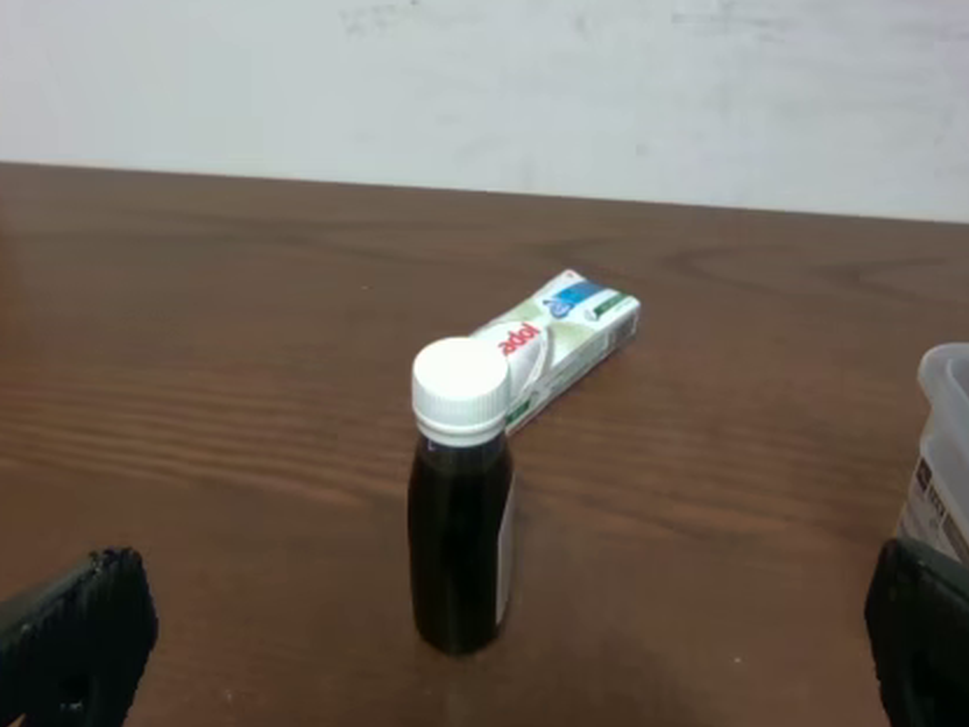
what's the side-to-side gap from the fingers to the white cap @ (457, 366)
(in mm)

left 10 millimetres

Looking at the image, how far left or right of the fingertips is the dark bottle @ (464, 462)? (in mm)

left 8 millimetres

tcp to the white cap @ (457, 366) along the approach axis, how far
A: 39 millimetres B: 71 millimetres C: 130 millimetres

C

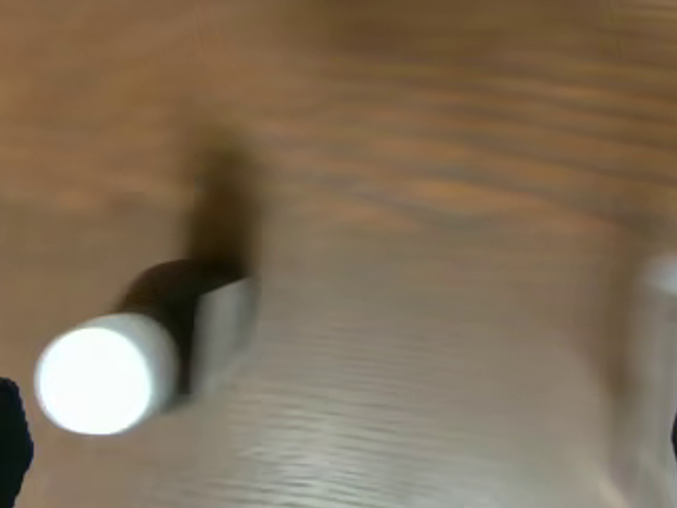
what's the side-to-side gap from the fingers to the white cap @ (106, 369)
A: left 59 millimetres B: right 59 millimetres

A

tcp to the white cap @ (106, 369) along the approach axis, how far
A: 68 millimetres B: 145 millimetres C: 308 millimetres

A

